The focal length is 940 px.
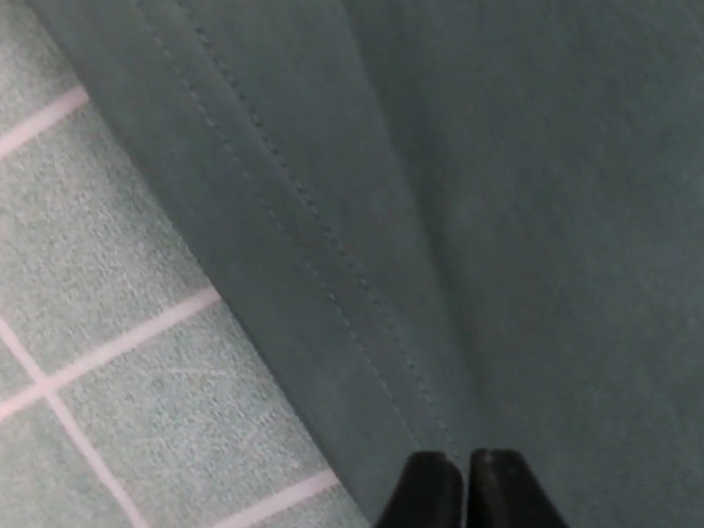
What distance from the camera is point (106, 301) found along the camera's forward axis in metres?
0.173

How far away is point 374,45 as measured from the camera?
148 millimetres

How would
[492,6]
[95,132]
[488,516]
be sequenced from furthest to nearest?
1. [95,132]
2. [492,6]
3. [488,516]

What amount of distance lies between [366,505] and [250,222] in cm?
5.5

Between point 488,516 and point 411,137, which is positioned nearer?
point 488,516

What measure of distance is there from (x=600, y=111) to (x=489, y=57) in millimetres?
19

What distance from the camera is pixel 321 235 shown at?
0.523ft

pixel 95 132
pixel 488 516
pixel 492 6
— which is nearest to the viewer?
pixel 488 516

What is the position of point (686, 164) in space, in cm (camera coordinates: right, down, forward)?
(5.2, -1.6, 14.4)

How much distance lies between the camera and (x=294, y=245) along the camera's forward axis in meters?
0.161

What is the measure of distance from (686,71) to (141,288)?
99 millimetres

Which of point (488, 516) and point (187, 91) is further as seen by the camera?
point (187, 91)

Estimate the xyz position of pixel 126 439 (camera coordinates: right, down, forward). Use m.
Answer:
(-0.042, 0.033, 0.179)

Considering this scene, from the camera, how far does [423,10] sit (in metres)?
0.144

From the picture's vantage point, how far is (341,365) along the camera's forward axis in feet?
0.537

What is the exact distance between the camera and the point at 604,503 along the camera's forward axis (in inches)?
6.25

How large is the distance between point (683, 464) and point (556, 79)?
0.068 m

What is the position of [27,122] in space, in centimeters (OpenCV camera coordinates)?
(-5.5, -2.4, 16.7)

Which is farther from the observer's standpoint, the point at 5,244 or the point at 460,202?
the point at 5,244

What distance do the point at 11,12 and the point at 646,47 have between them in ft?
0.338

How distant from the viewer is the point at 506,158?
0.149 meters

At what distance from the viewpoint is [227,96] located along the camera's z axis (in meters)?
0.157

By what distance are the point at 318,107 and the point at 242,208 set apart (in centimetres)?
2.2
